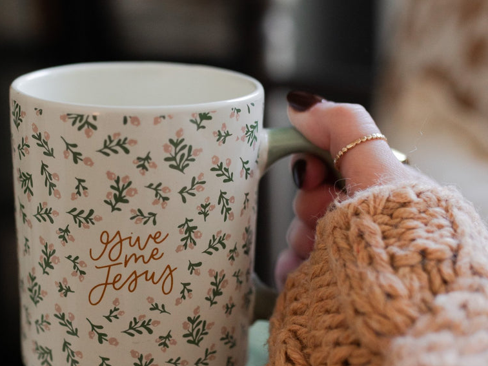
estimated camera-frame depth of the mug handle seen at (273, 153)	37.1 cm
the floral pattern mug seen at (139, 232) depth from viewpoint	34.5 cm
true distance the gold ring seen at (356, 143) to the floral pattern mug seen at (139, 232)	8.0 cm
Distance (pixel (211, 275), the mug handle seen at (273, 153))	4.9 cm
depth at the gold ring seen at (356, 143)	36.0 cm
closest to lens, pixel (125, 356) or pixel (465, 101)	Pixel (125, 356)
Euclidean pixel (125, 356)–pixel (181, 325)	2.1 cm
